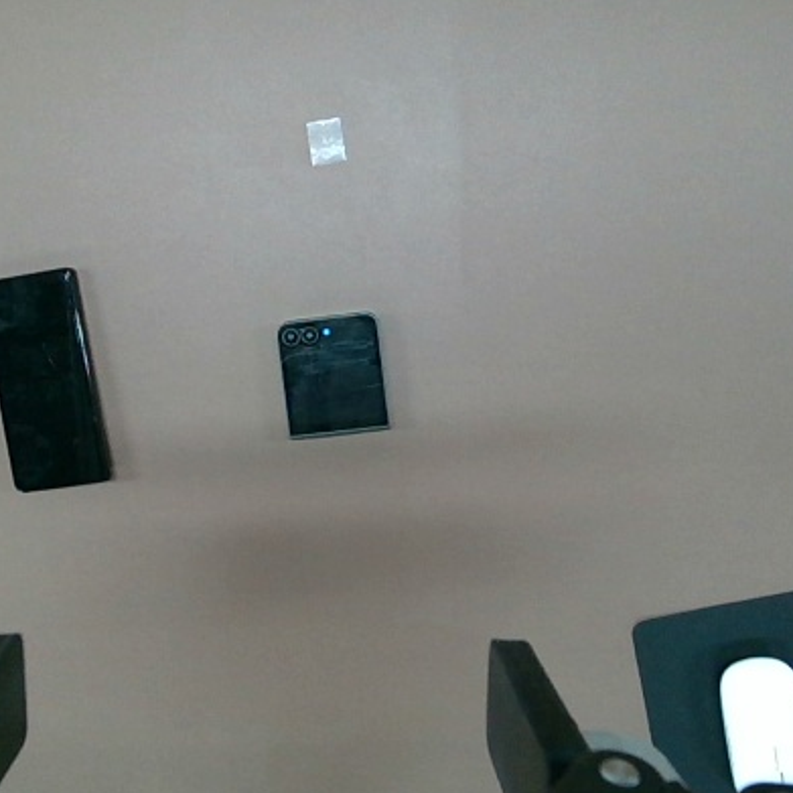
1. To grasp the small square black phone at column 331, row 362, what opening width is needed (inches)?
About 2.7 inches across.
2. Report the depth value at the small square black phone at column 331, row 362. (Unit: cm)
55.8 centimetres from the camera.
